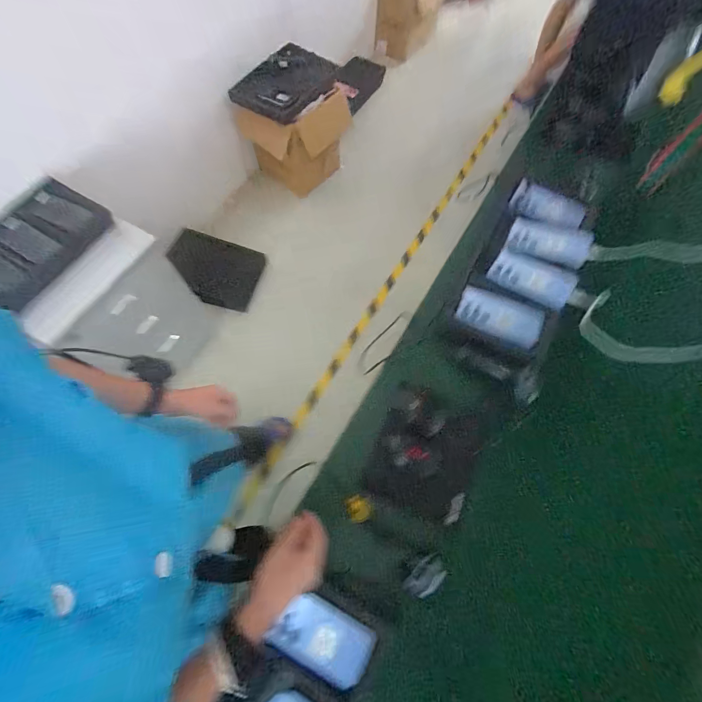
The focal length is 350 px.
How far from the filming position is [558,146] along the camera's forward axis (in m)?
0.97

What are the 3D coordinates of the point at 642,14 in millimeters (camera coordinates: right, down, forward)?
(851, -984, 1028)

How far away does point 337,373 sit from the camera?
4.671 ft

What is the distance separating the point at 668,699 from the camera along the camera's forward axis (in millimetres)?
478

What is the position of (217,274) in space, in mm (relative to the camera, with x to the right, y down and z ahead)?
(-581, -332, 1531)

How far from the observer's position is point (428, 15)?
80.85 inches

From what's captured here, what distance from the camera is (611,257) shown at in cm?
76.3

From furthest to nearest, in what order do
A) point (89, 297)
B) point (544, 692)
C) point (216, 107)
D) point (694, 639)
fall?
point (216, 107) → point (89, 297) → point (694, 639) → point (544, 692)

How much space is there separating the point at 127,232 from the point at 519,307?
3.399 ft

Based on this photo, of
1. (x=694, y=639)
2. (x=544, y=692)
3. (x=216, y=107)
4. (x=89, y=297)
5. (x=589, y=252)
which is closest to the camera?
(x=544, y=692)

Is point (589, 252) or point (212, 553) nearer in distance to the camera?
point (212, 553)

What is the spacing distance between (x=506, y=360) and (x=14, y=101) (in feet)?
3.49

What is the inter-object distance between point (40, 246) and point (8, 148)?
236 millimetres

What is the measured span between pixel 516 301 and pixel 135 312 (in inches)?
41.42

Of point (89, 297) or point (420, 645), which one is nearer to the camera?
point (420, 645)

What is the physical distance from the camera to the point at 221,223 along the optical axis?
1.67 metres

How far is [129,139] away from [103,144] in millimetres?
64

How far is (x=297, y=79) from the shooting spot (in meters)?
1.41

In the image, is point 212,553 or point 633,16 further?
point 633,16

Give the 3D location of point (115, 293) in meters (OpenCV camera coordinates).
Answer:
(-0.662, -0.161, 0.988)

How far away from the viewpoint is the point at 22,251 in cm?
89.6

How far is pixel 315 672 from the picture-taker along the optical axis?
542 millimetres

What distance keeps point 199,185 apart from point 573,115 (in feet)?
4.17
